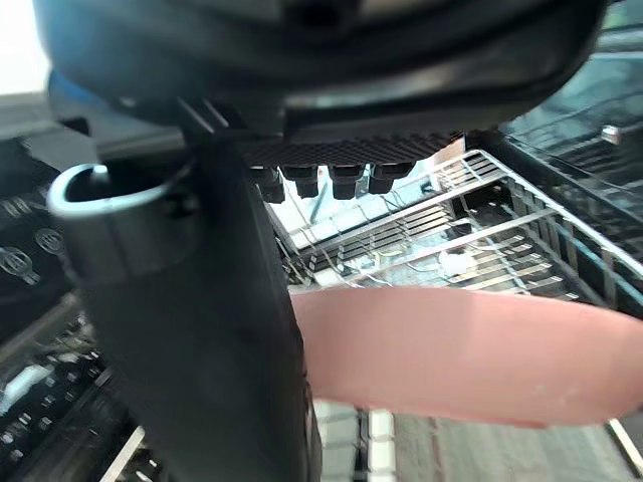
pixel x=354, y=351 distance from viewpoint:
9.3 centimeters
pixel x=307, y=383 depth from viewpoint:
8.9 centimeters
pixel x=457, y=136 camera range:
6.2 centimeters
